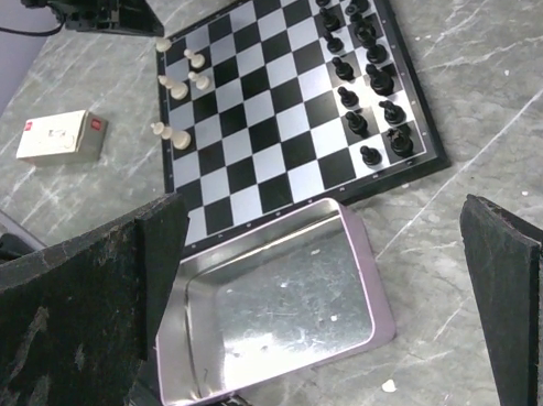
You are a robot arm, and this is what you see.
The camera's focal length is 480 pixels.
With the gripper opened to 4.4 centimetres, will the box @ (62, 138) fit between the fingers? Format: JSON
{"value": false}
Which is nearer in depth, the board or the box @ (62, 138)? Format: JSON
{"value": "board"}
